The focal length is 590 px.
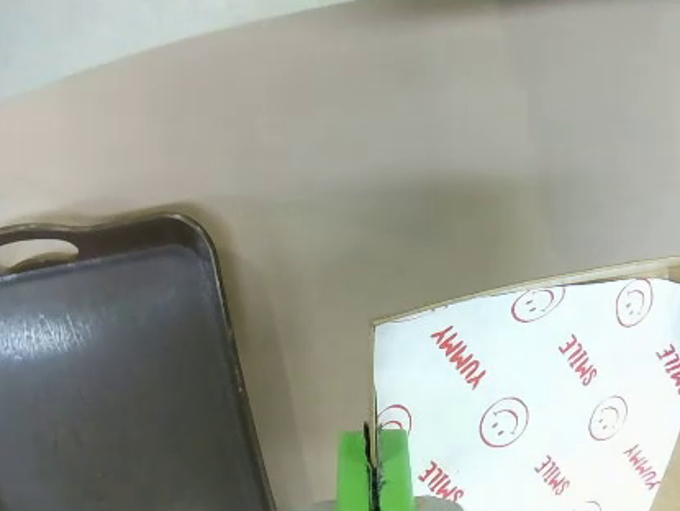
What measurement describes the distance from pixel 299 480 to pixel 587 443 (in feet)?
0.821

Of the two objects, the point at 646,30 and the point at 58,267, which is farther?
the point at 58,267

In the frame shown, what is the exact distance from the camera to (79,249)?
0.359 m

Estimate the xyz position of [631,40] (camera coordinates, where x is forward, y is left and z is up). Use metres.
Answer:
(0.308, -0.171, 0.131)

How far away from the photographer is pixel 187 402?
371 millimetres

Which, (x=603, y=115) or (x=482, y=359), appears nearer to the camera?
(x=482, y=359)

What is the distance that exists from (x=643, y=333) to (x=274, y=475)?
282mm

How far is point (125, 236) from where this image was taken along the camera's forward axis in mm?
347

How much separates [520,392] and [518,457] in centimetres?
2.1

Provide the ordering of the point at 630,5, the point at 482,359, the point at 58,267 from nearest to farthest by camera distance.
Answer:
1. the point at 482,359
2. the point at 630,5
3. the point at 58,267

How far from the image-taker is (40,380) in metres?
0.387

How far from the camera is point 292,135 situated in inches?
13.51

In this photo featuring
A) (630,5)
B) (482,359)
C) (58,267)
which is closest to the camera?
(482,359)

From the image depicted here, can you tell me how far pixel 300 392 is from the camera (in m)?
0.363

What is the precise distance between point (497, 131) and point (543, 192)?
4.4cm

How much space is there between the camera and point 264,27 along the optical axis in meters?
0.337

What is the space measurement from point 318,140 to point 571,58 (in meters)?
0.156

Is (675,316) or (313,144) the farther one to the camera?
(313,144)

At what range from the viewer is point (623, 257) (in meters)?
0.325

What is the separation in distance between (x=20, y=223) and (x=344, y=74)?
244 millimetres

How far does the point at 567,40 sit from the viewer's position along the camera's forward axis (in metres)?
0.314

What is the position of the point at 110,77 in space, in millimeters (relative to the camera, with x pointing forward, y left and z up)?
(354, 149, 115)

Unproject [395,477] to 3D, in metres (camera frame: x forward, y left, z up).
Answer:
(0.118, -0.011, -0.047)
